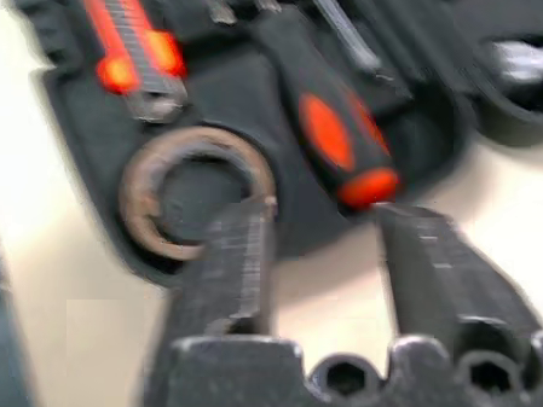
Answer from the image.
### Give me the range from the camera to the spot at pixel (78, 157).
Close to 0.175 m.

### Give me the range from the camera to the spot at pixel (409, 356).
Close to 0.056 m.

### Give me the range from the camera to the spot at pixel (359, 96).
Close to 0.189 m.

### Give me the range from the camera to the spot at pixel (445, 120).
Close to 0.176 m.

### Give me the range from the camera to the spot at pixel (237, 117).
Close to 0.181 m.

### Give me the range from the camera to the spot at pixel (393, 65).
Close to 0.190 m.

